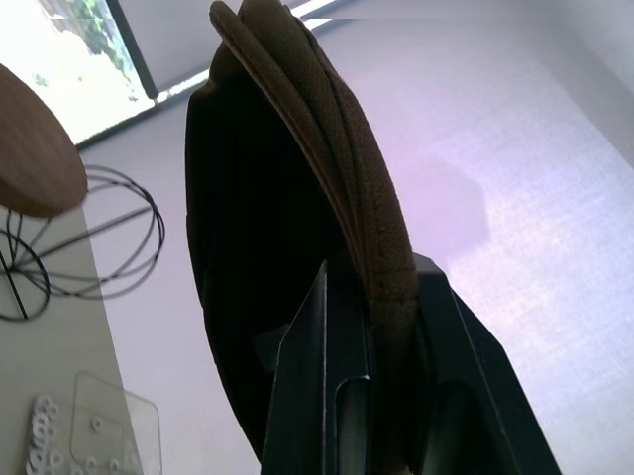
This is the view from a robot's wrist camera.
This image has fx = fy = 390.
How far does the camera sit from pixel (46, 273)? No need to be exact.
58cm
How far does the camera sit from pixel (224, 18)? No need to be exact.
9cm
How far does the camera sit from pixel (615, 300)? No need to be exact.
57cm
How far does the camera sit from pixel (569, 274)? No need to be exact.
58cm
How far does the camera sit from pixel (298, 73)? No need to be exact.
8cm
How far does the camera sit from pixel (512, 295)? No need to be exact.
59cm
